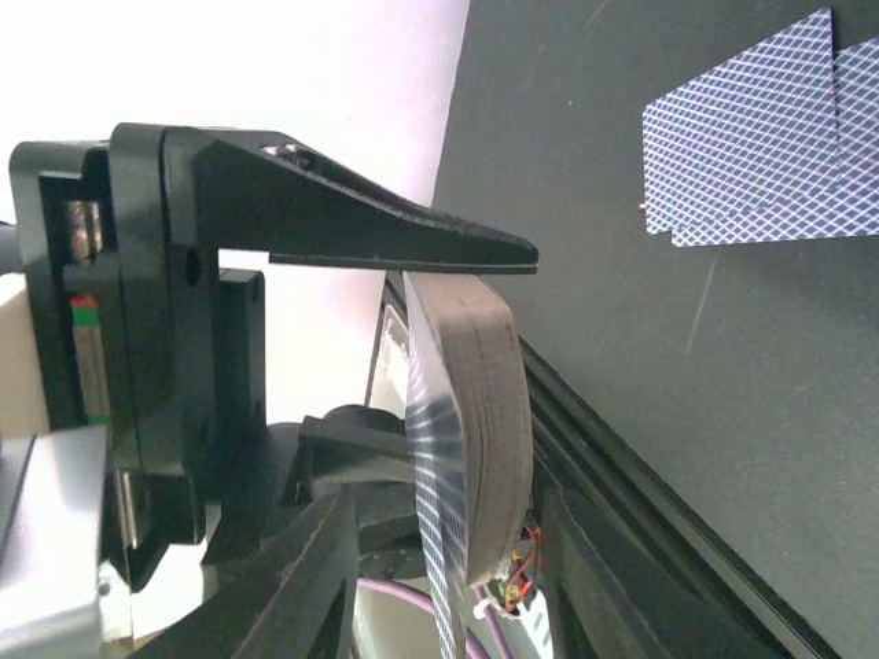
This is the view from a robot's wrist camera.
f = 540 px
How long is a straight line from the fingertips to the blue diamond-backed card located at [739, 140] in metres? Leave out the unit. 0.197
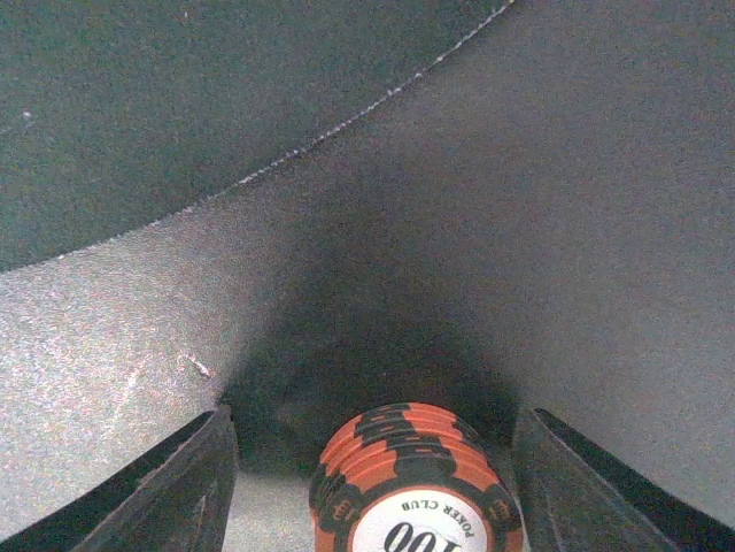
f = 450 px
How long is a straight line from the fingertips to the white label located at [422, 520] in metres? Leave out the unit. 0.021
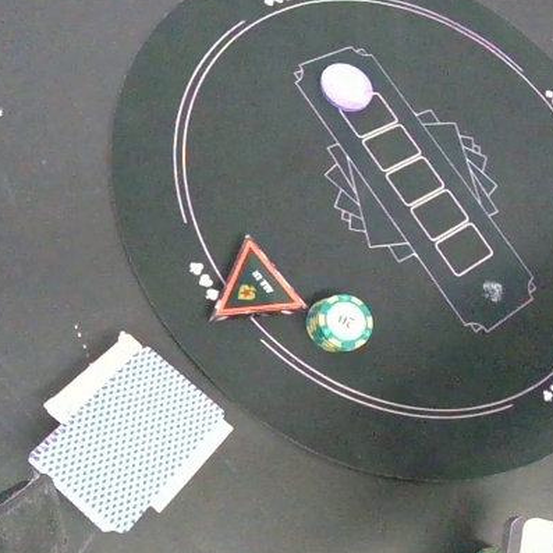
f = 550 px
How long is a straight line from the fingertips to the red triangle located at [256, 289] in metres? Leave out the unit. 0.292
